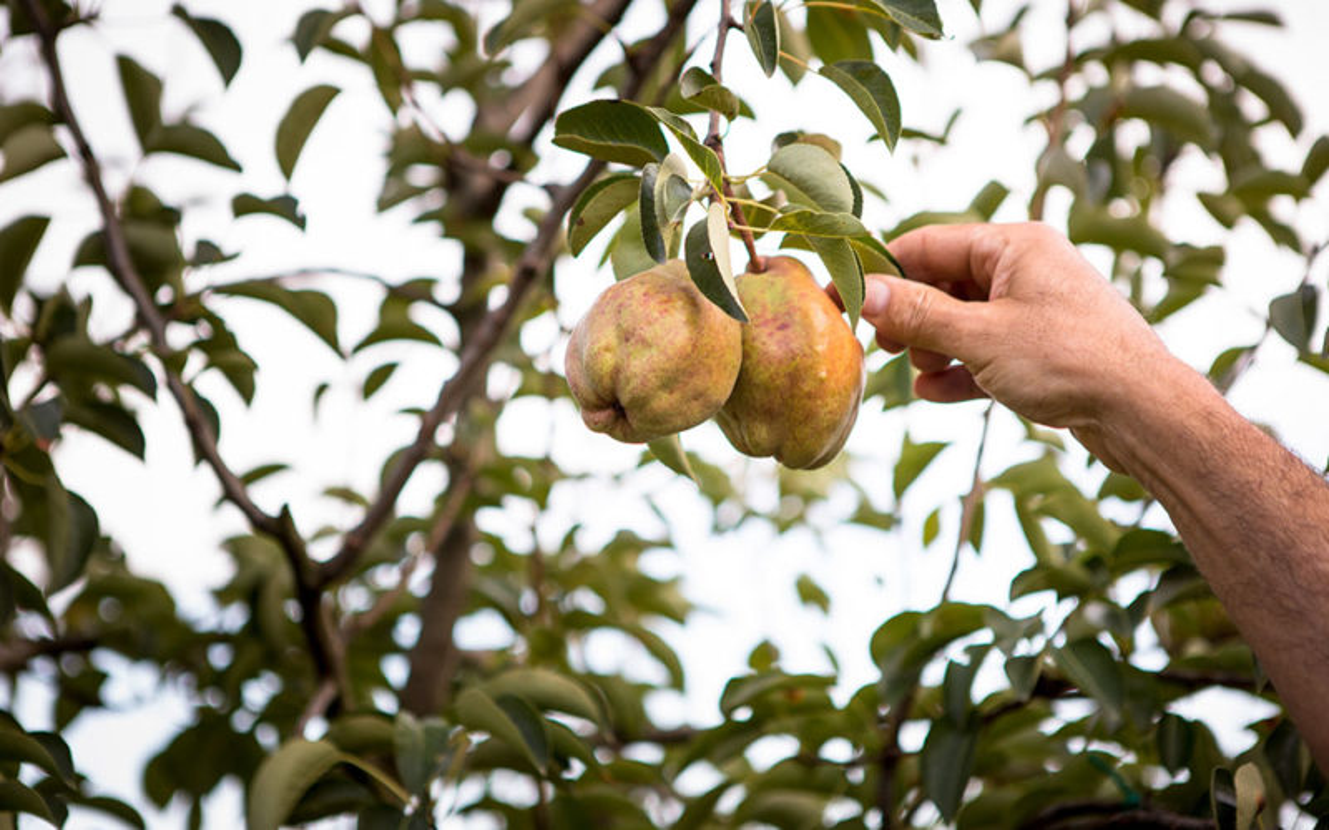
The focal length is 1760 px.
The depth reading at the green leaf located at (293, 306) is 94 cm.
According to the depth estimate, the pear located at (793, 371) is 69 cm from the camera.
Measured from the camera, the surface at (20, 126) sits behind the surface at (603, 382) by 25 cm.
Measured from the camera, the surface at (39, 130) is 92 cm away.
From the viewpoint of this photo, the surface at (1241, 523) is 75 cm away.
